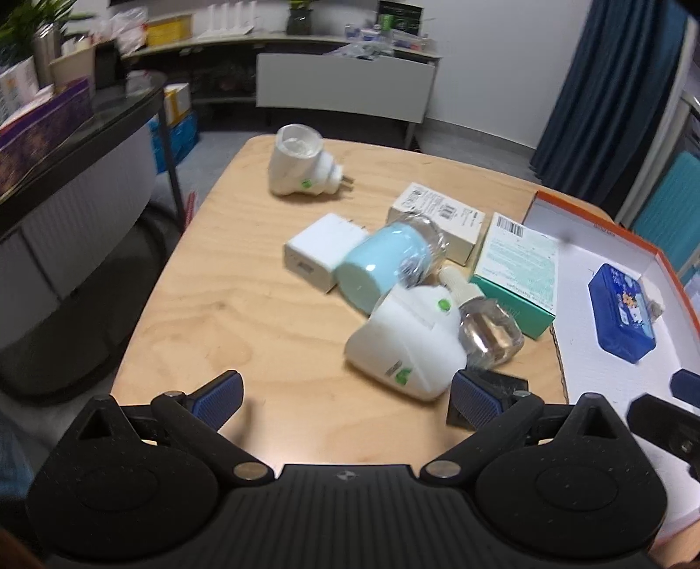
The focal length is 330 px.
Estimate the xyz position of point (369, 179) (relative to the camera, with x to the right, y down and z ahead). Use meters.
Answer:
(0.021, -0.120, 0.311)

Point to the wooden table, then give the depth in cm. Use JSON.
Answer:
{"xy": [245, 315], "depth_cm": 18.9}

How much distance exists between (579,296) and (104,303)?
81.0 centimetres

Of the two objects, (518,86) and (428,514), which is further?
(518,86)

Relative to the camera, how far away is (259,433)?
146 millimetres

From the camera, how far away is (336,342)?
0.19m

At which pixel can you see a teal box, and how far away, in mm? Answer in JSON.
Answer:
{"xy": [516, 280], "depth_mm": 199}

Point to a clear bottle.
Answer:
(486, 332)

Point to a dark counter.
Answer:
[78, 145]

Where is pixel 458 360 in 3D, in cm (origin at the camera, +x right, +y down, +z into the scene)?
(5.1, 2.8, 14.5)

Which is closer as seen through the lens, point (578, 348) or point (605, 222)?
point (578, 348)

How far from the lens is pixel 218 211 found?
0.821ft

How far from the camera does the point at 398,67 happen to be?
0.82m

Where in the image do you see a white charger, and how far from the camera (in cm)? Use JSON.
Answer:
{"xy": [321, 254], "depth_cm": 19.5}

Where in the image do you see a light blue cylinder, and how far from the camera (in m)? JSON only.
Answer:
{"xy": [385, 267], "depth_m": 0.175}

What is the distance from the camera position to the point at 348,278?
187 millimetres

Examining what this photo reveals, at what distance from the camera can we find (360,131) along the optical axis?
122.9 centimetres

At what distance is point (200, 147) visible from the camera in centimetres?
103.5

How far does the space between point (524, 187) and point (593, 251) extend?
12.7cm

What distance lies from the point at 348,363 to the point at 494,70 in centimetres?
155.9

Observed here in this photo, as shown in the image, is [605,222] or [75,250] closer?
[605,222]

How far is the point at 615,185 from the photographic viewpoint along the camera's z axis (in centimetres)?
83.8

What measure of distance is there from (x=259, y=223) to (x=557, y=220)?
0.939 ft
